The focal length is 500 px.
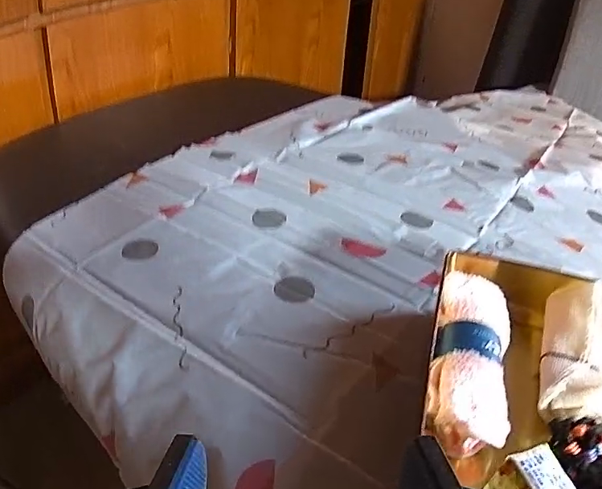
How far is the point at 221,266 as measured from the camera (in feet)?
1.247

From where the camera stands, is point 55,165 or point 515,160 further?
point 515,160

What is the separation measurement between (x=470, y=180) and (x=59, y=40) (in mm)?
621

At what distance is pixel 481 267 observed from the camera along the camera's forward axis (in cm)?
32.8

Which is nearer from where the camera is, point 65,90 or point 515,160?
point 515,160

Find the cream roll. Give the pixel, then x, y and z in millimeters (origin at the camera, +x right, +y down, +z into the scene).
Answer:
[573, 356], at (170, 65, 269)

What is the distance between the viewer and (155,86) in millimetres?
835

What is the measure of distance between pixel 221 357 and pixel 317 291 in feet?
0.307

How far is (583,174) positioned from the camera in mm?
567

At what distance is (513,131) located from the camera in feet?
2.345

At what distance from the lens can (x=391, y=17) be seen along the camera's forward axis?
1240 mm

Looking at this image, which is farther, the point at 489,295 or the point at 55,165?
the point at 55,165

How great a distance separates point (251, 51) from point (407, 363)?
846mm

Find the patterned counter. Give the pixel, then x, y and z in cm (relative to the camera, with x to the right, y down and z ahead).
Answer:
(235,268), at (-5.0, 1.8, 38.1)

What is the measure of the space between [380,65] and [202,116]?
775mm

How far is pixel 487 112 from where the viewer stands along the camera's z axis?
0.804 meters

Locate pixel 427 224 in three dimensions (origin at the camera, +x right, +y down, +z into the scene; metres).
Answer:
(0.117, -0.020, 0.448)

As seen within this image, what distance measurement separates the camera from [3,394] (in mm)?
811

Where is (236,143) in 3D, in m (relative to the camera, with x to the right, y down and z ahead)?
(-0.077, -0.123, 0.585)
